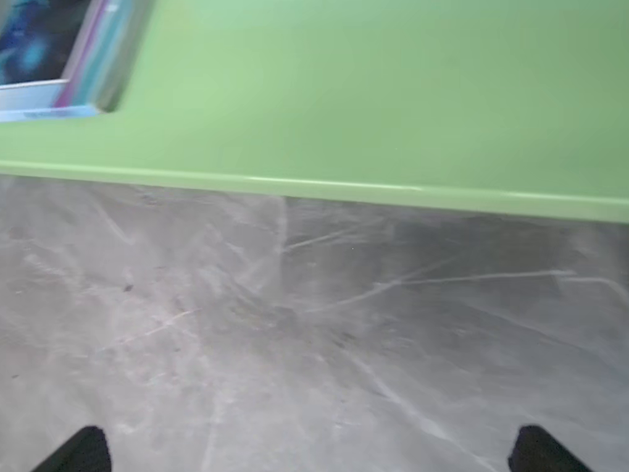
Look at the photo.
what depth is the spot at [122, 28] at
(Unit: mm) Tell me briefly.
Depth: 160mm.

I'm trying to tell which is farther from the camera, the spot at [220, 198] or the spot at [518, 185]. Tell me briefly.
Farther: the spot at [220, 198]

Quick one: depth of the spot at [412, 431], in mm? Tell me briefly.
I'd say 209mm.

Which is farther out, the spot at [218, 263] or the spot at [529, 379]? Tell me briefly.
My answer is the spot at [218, 263].

